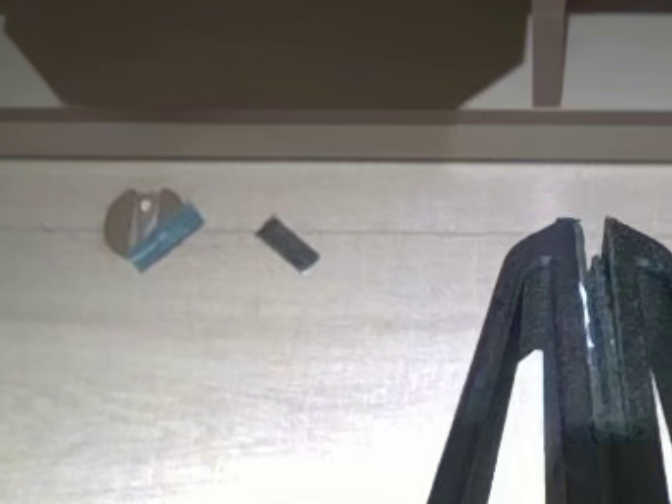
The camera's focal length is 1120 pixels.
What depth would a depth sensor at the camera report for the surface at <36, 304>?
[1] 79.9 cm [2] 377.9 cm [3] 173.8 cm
[1]
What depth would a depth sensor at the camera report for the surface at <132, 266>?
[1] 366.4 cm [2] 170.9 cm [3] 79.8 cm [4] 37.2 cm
[3]
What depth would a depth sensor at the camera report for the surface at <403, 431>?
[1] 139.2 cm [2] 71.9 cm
[2]
